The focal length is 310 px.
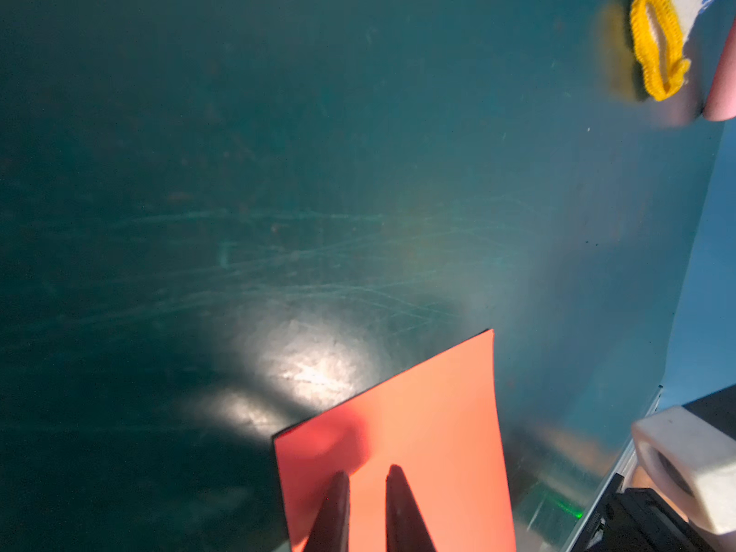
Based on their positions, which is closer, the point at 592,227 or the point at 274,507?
the point at 274,507

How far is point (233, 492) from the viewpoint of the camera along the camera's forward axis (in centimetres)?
7.1

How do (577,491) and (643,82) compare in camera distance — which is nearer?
(643,82)

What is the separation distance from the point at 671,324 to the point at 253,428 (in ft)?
1.996

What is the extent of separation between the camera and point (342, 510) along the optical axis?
0.072m

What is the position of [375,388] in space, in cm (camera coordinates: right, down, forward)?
(0.2, 3.3, 9.3)

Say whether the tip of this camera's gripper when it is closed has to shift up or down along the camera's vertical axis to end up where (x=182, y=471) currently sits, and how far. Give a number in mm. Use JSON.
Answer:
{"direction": "up", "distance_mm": 18}

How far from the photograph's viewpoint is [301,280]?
0.241ft

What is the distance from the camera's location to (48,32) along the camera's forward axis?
0.148 ft

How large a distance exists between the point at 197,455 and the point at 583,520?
457 mm

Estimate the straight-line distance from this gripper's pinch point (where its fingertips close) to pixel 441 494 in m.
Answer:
0.059

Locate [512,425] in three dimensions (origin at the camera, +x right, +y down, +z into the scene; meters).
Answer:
(0.078, 0.076, 0.162)

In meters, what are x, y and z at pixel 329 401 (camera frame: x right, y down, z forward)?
(-0.011, 0.033, 0.084)

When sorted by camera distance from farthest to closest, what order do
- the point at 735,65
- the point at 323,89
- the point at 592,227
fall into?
the point at 735,65, the point at 592,227, the point at 323,89

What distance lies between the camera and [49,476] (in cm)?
5.1

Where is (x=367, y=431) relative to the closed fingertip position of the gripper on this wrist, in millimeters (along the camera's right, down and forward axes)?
(0, -11, 4)

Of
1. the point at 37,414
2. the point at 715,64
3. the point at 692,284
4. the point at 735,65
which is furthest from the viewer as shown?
the point at 692,284

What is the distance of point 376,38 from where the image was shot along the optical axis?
0.248ft

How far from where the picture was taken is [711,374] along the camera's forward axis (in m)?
0.455

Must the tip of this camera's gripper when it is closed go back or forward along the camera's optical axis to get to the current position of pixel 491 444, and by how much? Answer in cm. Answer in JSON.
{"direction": "forward", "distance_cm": 5.9}

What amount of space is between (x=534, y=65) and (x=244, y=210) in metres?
0.116

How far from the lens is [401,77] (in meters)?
0.082

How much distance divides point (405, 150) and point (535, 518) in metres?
0.269

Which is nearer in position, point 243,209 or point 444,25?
point 243,209

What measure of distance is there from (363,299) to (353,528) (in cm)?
7.3

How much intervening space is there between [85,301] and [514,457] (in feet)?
0.667

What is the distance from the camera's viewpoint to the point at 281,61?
64mm
